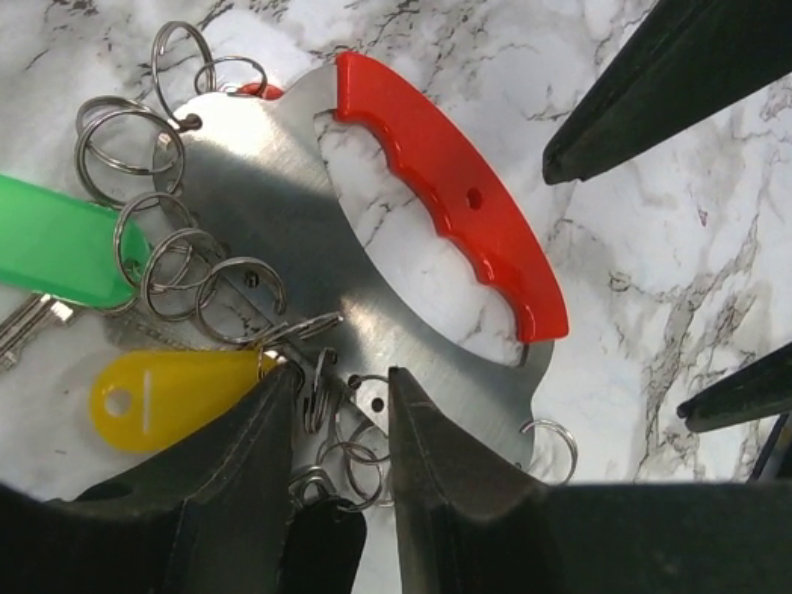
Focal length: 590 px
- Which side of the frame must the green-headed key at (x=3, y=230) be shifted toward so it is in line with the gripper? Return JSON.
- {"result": "right"}
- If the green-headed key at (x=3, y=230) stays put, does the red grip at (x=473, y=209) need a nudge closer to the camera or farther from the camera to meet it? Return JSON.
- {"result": "closer"}
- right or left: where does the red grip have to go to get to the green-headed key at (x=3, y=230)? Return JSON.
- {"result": "left"}
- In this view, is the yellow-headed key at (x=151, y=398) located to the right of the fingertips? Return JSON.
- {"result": false}
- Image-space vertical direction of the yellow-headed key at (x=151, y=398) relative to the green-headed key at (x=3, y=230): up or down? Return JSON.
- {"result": "down"}
